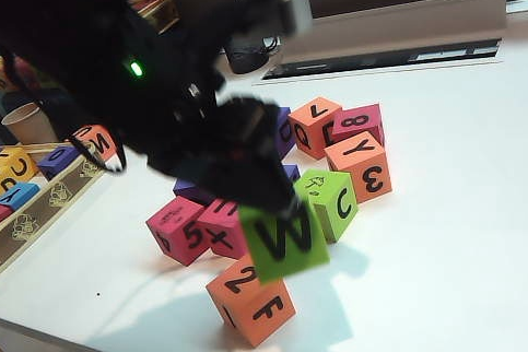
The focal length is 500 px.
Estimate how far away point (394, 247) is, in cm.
46.9
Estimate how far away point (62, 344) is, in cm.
54.2
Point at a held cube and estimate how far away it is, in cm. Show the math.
Position in the image: (284, 243)
Edges: (247, 247), (320, 224)
Span in pixels = sqrt((320 - 247)^2 + (247 - 224)^2) = 77 px
Real span ≈ 5.2 cm
Distance = focal length * real span / span in pixels = 500 * 5.2 / 77 = 33.8 cm
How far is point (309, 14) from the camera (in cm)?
28.8
